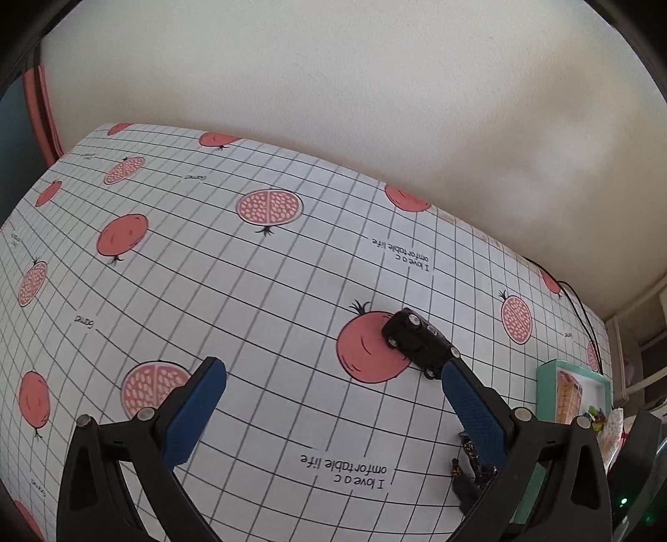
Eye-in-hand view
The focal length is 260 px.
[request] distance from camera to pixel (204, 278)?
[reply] Approx. 201 millimeters
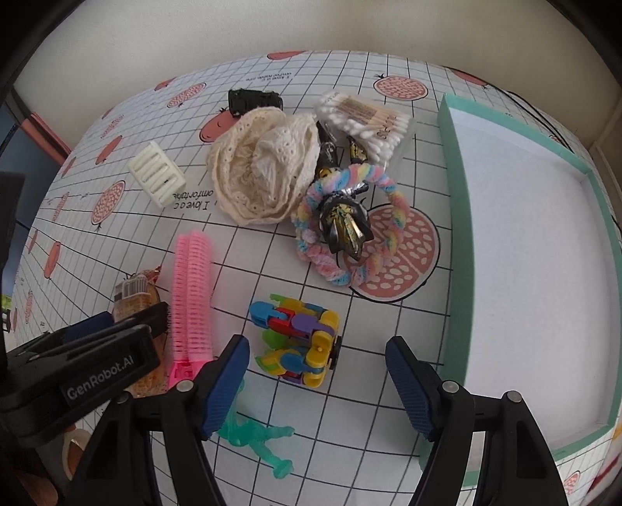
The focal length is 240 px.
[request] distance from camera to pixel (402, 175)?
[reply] Approx. 159 millimeters
